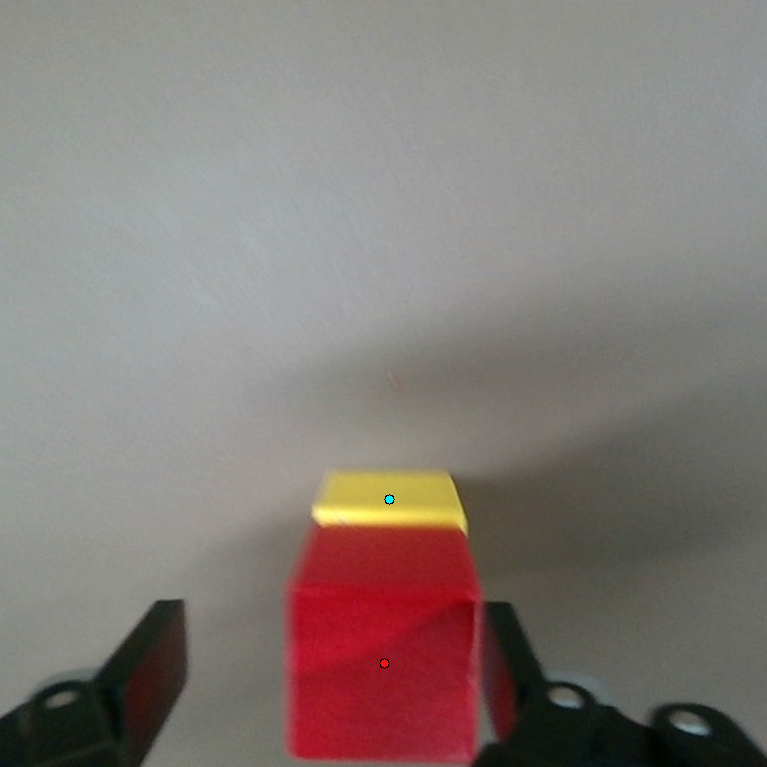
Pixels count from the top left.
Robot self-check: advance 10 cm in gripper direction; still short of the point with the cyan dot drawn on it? No
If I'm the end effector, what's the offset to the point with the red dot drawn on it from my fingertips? Right by 1.4 cm, then down by 1.3 cm, then forward by 0.4 cm
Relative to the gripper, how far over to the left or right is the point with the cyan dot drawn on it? Right by 1.6 cm
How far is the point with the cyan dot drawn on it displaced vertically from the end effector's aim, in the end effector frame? Up by 1.6 cm
